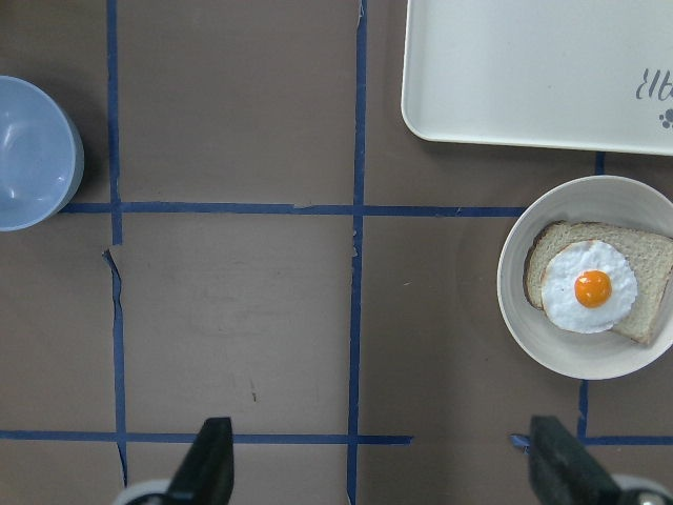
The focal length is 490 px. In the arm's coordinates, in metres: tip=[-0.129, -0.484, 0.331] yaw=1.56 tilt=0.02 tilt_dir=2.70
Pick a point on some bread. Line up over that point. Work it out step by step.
Bread: pixel (648, 251)
Where the gripper would land: (348, 281)
Error right in the image ≈ 0.294 m
Error up in the image ≈ 0.029 m
Image right, in the arm's axes = (cos(yaw), sin(yaw)) = (cos(1.56), sin(1.56)) = (0.011, 1.000)
Image up, in the arm's axes = (-sin(yaw), cos(yaw)) = (-1.000, 0.011)
Move = error right · image right + error up · image up = 0.294 · (0.011, 1.000) + 0.029 · (-1.000, 0.011) = (-0.026, 0.294) m
New position = tip + move = (-0.129, -0.484) + (-0.026, 0.294) = (-0.155, -0.190) m
Distance to move = √((-0.026)² + 0.294²) = 0.295 m
Already lined up (within 0.02 m)? 0.295 ≥ 0.02, so no
